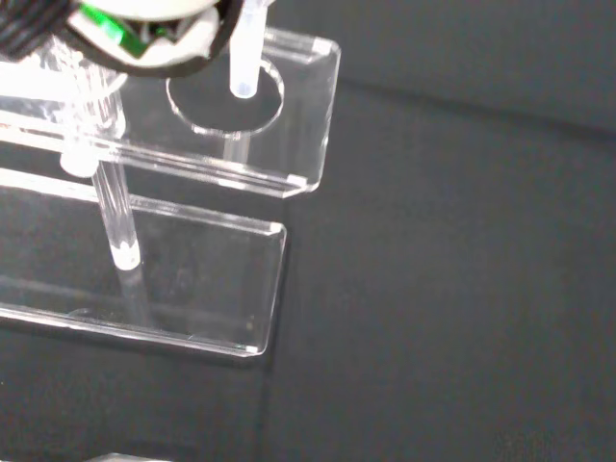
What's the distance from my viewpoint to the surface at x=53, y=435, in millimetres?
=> ~335 millimetres
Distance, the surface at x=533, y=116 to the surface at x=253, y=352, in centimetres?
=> ~32.8 centimetres
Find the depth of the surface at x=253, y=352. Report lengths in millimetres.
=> ~376 millimetres
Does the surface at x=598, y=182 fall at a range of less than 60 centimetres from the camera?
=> yes
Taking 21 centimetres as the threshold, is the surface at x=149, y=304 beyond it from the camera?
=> yes
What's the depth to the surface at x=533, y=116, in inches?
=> ~20.5 inches
